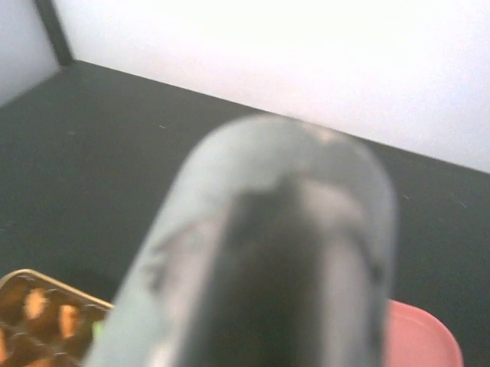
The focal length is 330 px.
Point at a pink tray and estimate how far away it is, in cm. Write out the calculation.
Pixel: (421, 342)
Opposite edges: (387, 333), (451, 333)
Span in the image = 451 - 387 = 64 px
Physical span: about 5.4 cm
Distance = focal length * physical span / span in the image = 330 * 5.4 / 64 = 27.8 cm
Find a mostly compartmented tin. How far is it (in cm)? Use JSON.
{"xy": [26, 328], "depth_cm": 28.8}
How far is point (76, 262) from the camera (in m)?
0.380
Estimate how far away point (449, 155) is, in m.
0.464
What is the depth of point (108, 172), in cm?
48.1
